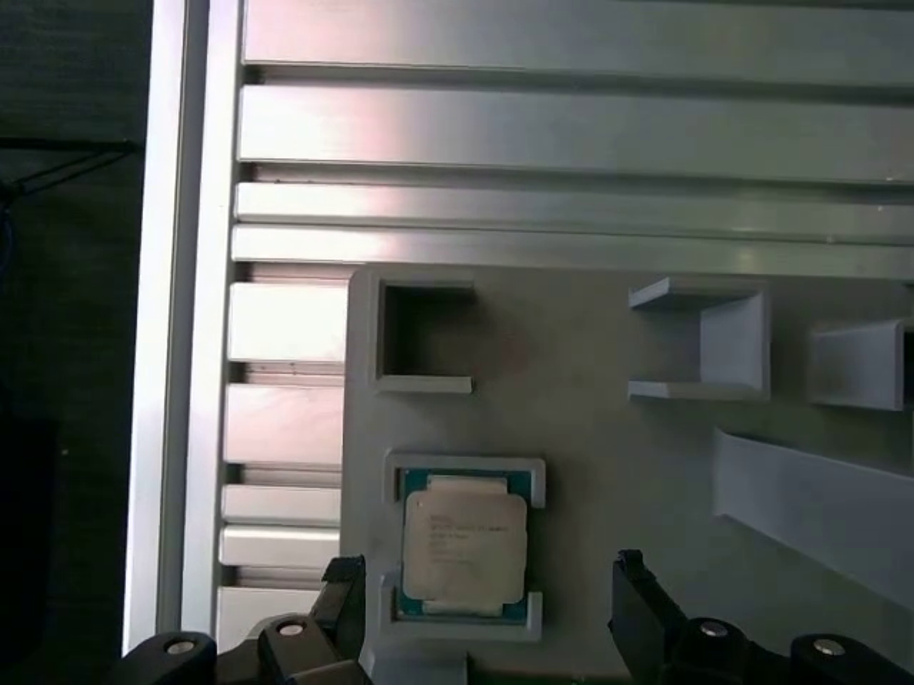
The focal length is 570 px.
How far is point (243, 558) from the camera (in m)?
0.221
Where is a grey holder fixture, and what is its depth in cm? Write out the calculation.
Location: (731, 307)
Endpoints: (699, 278), (699, 398)
Span in the image = 398 - 278 = 120 px
Actual span ≈ 3.8 cm
Depth = focal length * actual span / span in the image = 570 * 3.8 / 120 = 18.1 cm
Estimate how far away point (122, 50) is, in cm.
112.3
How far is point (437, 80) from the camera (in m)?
0.229
